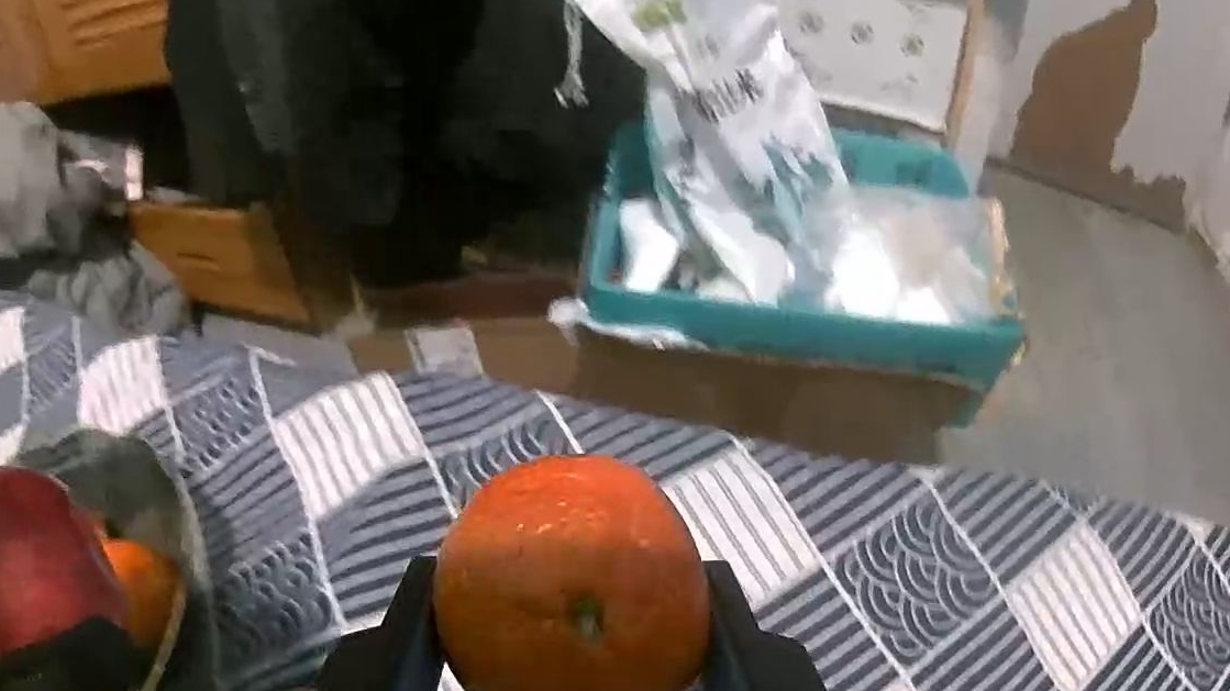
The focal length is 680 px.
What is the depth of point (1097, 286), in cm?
104.9
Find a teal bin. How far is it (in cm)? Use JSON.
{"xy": [971, 355], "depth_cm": 46.0}
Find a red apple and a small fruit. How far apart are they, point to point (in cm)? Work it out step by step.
Red apple: pixel (0, 563), depth ~ 10.9 cm
Small fruit: pixel (568, 592), depth ~ 9.0 cm
Offset in the image plane ~ 12.6 cm
Depth offset = 10.9 - 9.0 = 1.9 cm
Straight-line distance = sqrt(offset in the image plane**2 + depth offset**2) = sqrt(12.6**2 + 1.9**2) = 12.7 cm
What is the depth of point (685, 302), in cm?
47.6
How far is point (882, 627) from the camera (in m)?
0.299
